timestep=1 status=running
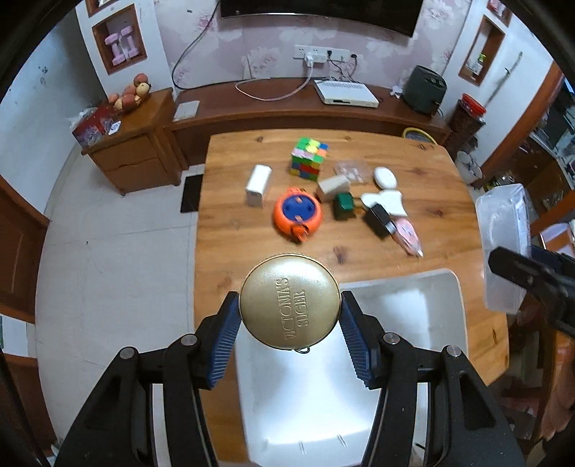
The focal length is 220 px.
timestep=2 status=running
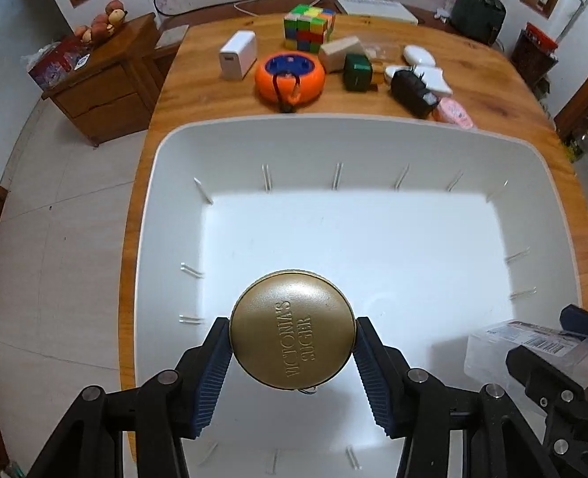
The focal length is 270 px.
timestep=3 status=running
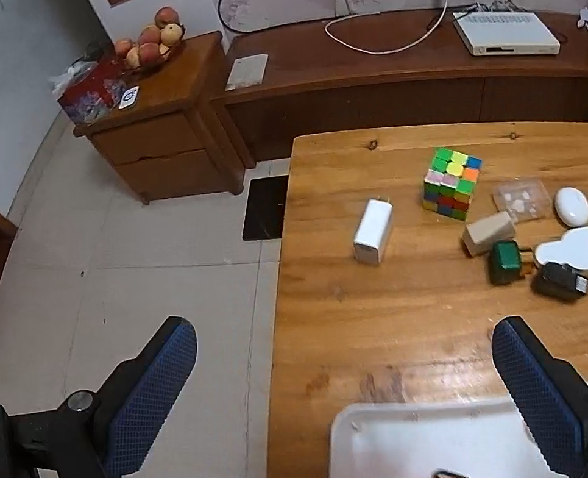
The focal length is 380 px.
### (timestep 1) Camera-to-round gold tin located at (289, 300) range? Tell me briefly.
10.3 cm or so.

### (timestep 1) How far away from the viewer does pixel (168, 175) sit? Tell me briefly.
Approximately 109.2 cm.

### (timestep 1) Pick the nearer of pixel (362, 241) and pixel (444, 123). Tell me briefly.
Pixel (362, 241) is closer.

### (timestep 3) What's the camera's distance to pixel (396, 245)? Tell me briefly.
That's 41.0 cm.

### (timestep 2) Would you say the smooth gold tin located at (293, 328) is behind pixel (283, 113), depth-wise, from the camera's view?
no

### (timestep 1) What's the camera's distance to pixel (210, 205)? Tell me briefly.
Depth: 37.3 cm.

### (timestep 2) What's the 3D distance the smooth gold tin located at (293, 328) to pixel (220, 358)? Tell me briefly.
My estimate is 3.0 cm.

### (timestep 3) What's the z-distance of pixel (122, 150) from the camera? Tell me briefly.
118.3 cm, roughly.

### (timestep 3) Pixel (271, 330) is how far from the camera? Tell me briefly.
The depth is 109.0 cm.

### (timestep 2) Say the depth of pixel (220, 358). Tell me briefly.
9.2 cm.

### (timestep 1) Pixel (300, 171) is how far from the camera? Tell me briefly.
Estimated at 39.3 cm.

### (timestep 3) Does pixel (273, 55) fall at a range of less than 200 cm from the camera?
yes

